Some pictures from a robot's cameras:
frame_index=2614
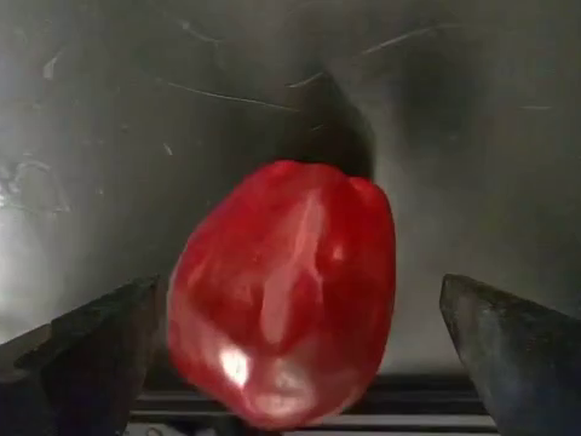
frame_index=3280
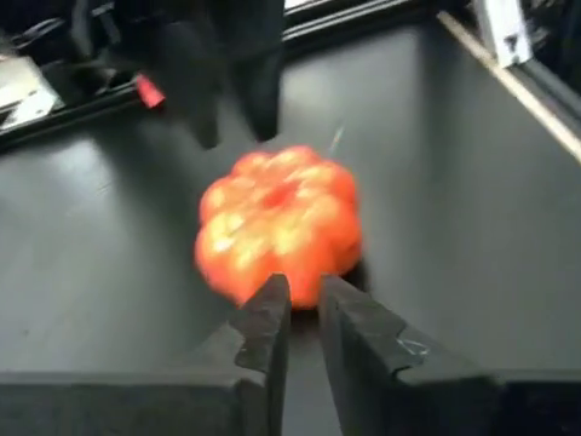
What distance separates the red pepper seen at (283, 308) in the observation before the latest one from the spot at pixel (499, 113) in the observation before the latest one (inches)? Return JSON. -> {"estimate_in": 4.1}
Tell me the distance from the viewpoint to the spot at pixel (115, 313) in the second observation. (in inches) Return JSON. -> {"estimate_in": 8.6}
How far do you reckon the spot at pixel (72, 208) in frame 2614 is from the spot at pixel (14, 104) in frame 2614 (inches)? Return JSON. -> {"estimate_in": 1.9}
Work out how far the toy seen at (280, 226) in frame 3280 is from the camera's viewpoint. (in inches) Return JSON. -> {"estimate_in": 6.3}
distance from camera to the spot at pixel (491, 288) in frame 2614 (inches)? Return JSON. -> {"estimate_in": 3.7}
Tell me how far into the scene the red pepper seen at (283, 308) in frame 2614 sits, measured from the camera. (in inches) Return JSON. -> {"estimate_in": 4.0}
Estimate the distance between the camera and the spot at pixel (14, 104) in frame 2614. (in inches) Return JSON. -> {"estimate_in": 5.9}
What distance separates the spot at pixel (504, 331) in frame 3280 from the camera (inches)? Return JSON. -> {"estimate_in": 6.5}
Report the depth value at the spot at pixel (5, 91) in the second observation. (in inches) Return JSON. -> {"estimate_in": 18.3}
